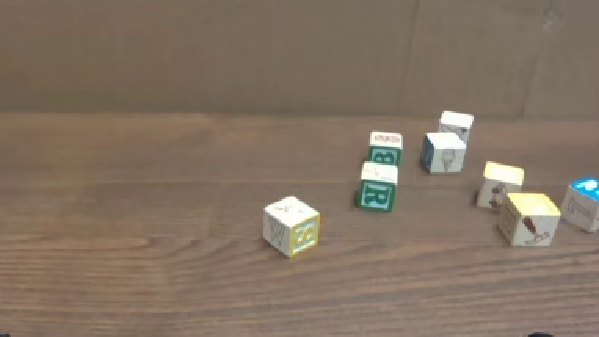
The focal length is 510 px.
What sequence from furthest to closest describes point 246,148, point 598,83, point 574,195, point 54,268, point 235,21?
point 598,83 > point 235,21 > point 246,148 > point 574,195 > point 54,268

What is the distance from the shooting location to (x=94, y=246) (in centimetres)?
37.8

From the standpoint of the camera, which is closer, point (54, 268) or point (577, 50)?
point (54, 268)

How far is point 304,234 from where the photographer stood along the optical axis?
15.06 inches

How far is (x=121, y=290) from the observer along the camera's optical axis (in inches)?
13.32

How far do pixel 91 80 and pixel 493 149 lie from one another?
0.469m

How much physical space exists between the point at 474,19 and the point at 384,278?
0.349m

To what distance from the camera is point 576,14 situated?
0.589 m

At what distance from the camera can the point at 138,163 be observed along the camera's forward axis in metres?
0.497

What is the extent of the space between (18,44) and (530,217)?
57.5cm

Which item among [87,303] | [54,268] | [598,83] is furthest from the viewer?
[598,83]

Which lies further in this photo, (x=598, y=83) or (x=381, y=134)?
(x=598, y=83)

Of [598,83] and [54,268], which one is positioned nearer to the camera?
[54,268]

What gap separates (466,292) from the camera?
0.361 metres

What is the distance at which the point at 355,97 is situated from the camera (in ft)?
2.050

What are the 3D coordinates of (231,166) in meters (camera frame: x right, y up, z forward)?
(-0.068, 0.001, 0.499)

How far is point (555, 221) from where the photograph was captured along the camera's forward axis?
40.1 centimetres

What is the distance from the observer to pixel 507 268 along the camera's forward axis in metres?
0.386

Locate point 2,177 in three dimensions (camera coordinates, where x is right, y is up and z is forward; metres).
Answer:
(-0.286, -0.009, 0.461)

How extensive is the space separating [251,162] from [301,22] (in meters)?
0.179

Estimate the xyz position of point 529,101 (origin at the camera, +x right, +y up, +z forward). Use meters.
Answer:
(0.269, 0.079, 0.635)

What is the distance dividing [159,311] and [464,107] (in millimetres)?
455

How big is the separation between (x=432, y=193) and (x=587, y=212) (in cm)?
11.9
